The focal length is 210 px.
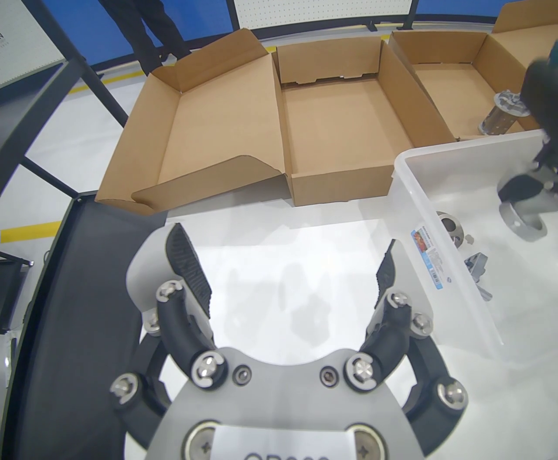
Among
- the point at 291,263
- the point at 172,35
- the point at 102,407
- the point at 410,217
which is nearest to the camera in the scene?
the point at 410,217

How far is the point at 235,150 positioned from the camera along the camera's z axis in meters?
0.292

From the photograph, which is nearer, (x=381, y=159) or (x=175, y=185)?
(x=175, y=185)

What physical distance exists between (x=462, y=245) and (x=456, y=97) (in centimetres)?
31.7

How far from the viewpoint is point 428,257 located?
0.625 feet

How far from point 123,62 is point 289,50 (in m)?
2.021

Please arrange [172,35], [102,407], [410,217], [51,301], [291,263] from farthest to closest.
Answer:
[172,35], [51,301], [102,407], [291,263], [410,217]

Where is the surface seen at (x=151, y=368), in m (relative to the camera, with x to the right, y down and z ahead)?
(-0.047, 0.052, 0.075)

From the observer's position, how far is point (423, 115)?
0.293m

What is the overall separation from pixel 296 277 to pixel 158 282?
19.3 cm

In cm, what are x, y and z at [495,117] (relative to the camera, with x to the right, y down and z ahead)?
(34.2, -17.7, 29.1)

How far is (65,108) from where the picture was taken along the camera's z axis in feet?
5.330

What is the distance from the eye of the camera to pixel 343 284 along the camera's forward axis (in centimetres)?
25.2

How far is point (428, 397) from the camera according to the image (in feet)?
0.208

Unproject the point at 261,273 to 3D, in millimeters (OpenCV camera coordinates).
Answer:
(-18, 54, 268)

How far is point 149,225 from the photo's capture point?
503 millimetres

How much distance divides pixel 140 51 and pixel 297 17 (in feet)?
3.737

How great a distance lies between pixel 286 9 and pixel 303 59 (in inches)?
64.50

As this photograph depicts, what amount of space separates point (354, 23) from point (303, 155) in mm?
1946

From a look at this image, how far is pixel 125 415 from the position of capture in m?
0.060

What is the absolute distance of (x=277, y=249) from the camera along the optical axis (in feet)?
0.915

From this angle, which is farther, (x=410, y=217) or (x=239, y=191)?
(x=239, y=191)

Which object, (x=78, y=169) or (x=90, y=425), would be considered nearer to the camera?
(x=90, y=425)
